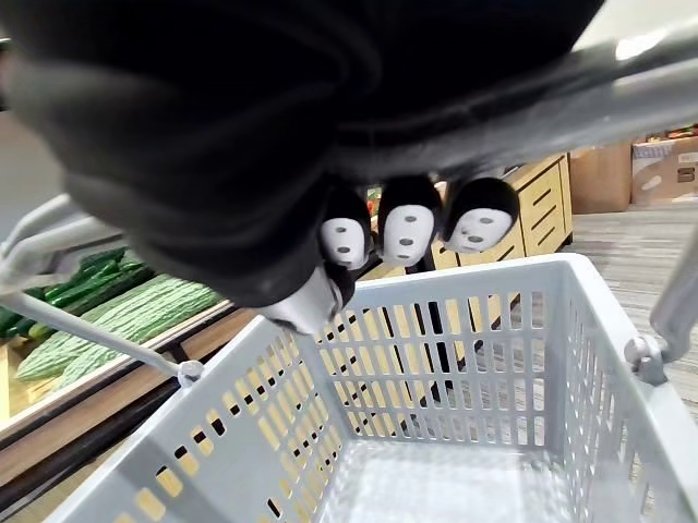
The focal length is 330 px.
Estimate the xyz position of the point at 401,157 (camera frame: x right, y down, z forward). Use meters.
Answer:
(0.013, -0.024, 0.068)

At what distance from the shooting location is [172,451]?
20.6cm

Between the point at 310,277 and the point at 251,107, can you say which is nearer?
the point at 251,107

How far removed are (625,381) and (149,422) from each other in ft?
0.810

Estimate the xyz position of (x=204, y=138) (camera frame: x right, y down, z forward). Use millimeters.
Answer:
(-19, -19, 47)

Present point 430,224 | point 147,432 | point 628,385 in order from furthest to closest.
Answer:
point 147,432
point 628,385
point 430,224

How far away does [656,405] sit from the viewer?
0.350ft

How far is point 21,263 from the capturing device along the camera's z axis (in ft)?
0.329

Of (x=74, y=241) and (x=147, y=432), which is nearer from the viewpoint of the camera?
(x=74, y=241)

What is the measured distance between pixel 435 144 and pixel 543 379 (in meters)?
0.285

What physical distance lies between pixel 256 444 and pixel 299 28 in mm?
281

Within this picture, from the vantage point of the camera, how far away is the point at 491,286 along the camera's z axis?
0.270m

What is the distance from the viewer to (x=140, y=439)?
0.192 metres

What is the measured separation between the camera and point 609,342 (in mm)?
142

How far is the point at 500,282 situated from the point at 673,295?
0.509 ft

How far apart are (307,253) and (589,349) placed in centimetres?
18.7

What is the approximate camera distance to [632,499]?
118mm

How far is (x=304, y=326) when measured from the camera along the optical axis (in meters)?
0.100

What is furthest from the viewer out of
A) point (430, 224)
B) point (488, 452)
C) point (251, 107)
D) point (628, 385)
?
point (488, 452)

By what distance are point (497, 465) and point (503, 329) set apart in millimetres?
130

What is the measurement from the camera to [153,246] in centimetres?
6.2

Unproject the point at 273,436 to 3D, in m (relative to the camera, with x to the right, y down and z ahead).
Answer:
(-0.057, 0.138, 0.279)

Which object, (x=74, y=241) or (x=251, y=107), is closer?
(x=251, y=107)
